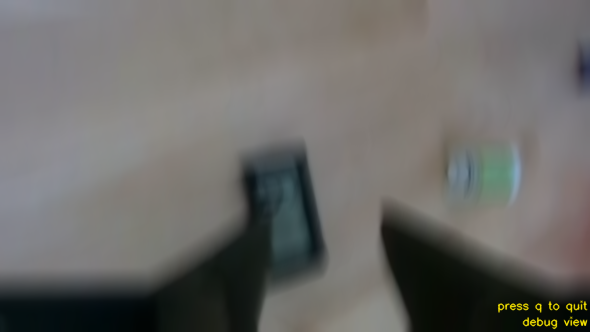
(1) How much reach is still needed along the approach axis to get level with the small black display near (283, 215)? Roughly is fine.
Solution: 4 cm
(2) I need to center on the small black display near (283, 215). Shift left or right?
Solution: Left
